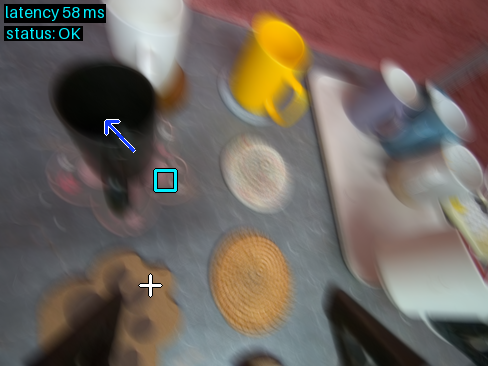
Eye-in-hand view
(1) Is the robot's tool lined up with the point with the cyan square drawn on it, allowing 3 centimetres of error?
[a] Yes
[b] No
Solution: b
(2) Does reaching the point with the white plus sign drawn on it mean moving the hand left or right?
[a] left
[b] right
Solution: a
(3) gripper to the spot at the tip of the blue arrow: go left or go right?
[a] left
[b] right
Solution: a
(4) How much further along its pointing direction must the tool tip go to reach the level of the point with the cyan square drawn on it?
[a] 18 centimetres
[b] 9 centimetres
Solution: a
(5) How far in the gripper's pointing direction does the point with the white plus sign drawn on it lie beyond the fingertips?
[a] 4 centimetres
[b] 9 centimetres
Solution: b
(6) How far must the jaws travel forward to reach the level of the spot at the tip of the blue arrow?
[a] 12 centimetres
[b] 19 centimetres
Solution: b
